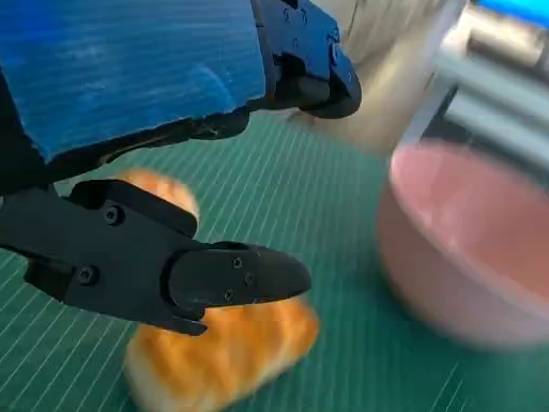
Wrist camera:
In terms of distance to the camera, between the surface at (326, 235) and the surface at (77, 352) the larger belongs to the surface at (326, 235).
From the lens, the surface at (460, 111) is about 116.3 cm away.
Between the surface at (48, 232) and the surface at (276, 382), the one closer to the camera is the surface at (48, 232).
The surface at (48, 232) and the surface at (326, 235) are 32.7 cm apart.
The estimated distance from the surface at (362, 350) to the surface at (276, 382) is 7.5 cm.
